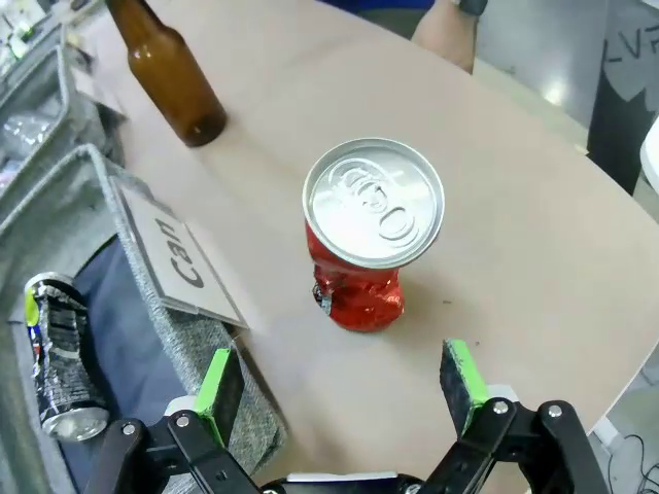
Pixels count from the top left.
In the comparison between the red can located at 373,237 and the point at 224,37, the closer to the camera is the red can located at 373,237.
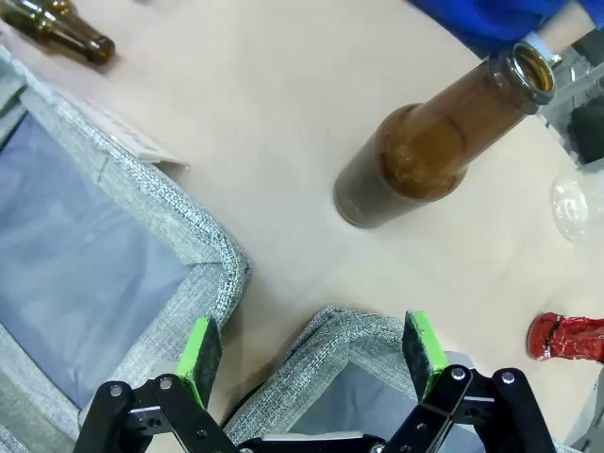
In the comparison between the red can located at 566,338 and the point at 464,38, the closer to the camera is the red can located at 566,338.
